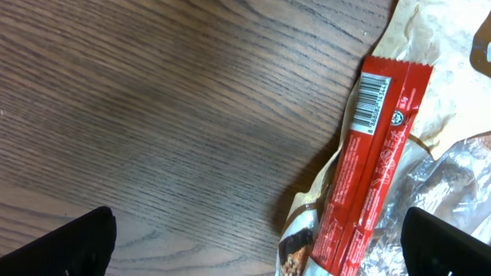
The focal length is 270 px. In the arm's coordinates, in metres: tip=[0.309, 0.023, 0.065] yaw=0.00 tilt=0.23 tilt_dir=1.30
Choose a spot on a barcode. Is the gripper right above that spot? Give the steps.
Barcode: at (373, 82)
Spot straight below the gripper: (246, 152)
Error right in the picture ≈ 0.070 m
Error up in the picture ≈ 0.045 m
Picture right, in the arm's axes = (cos(yaw), sin(yaw)) = (cos(0.00), sin(0.00)) = (1.000, 0.000)
Picture up, in the arm's axes = (-sin(yaw), cos(yaw)) = (0.000, 1.000)
Move = error right * picture right + error up * picture up = 0.070 * (1.000, 0.000) + 0.045 * (0.000, 1.000) = (0.070, 0.045) m
New position = tip + move = (0.309, 0.023) + (0.070, 0.045) = (0.379, 0.068) m
Length of the move = sqrt(0.070^2 + 0.045^2) = 0.083 m
Lined up (within 0.02 m)? 0.083 >= 0.02, so no
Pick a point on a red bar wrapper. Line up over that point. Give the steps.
Red bar wrapper: at (393, 80)
Spot straight below the gripper: (246, 152)
Error right in the picture ≈ 0.078 m
Error up in the picture ≈ 0.047 m
Picture right, in the arm's axes = (cos(yaw), sin(yaw)) = (cos(0.00), sin(0.00)) = (1.000, 0.000)
Picture up, in the arm's axes = (-sin(yaw), cos(yaw)) = (0.000, 1.000)
Move = error right * picture right + error up * picture up = 0.078 * (1.000, 0.000) + 0.047 * (0.000, 1.000) = (0.078, 0.047) m
New position = tip + move = (0.309, 0.023) + (0.078, 0.047) = (0.387, 0.070) m
Length of the move = sqrt(0.078^2 + 0.047^2) = 0.091 m
Already lined up (within 0.02 m)? 0.091 >= 0.02, so no
